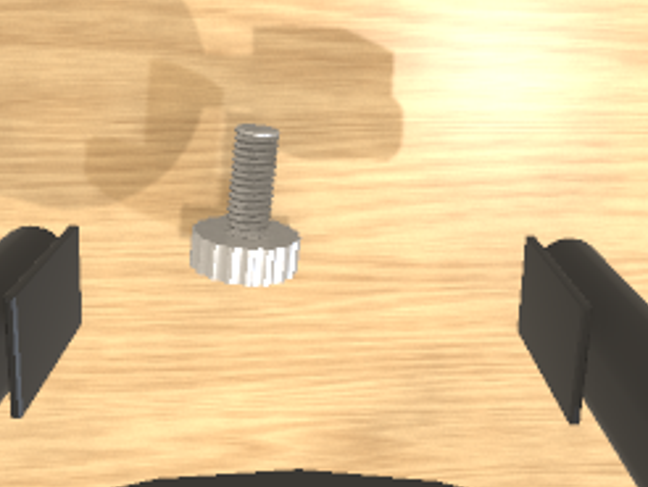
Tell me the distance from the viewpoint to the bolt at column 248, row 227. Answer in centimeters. 22.5
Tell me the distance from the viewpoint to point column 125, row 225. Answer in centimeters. 24.3
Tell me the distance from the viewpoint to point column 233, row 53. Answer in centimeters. 22.9
